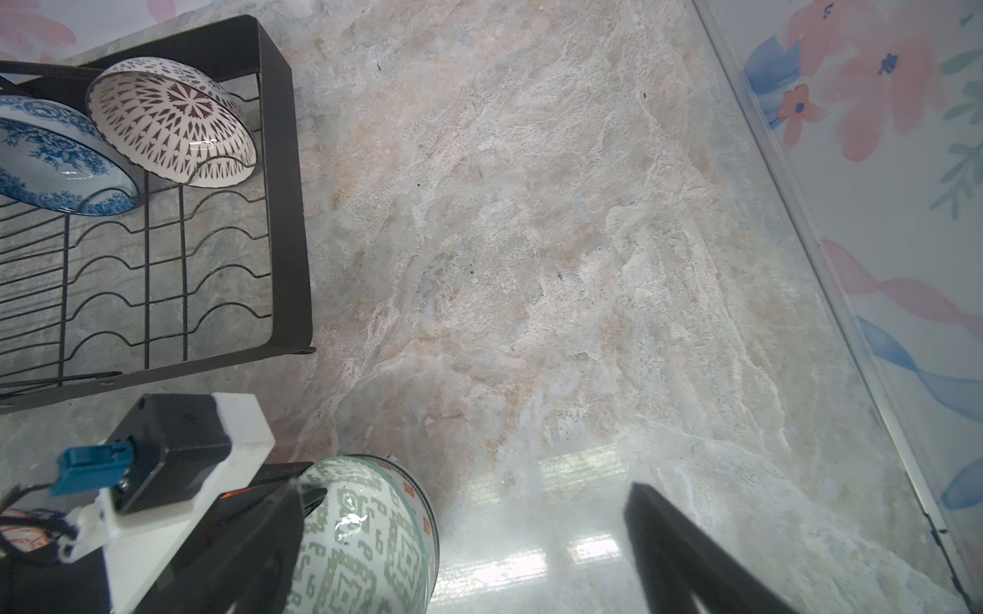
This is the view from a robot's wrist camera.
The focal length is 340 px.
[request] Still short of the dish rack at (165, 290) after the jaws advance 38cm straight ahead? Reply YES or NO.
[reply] NO
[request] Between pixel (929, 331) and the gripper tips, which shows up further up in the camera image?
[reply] pixel (929, 331)
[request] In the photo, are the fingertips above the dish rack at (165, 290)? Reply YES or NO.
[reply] NO
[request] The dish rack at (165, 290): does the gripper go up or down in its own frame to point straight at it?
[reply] down
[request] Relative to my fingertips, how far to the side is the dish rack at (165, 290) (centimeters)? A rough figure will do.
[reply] 30cm to the left
